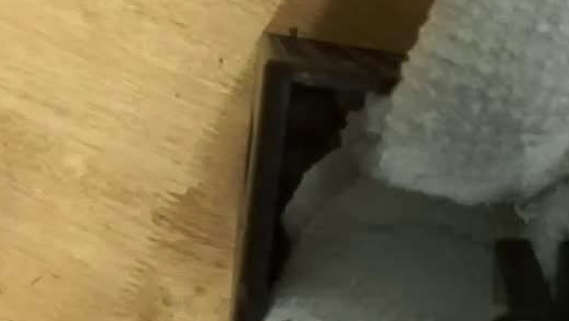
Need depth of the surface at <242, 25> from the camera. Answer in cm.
Approximately 29.5cm.
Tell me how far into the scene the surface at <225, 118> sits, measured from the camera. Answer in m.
Somewhere near 0.302m.
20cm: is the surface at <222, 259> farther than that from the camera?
yes
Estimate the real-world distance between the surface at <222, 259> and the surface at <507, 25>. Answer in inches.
About 6.9in, straight-line.
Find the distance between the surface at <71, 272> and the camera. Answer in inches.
I'd estimate 12.3in.
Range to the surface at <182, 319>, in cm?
Roughly 31.7cm from the viewpoint.
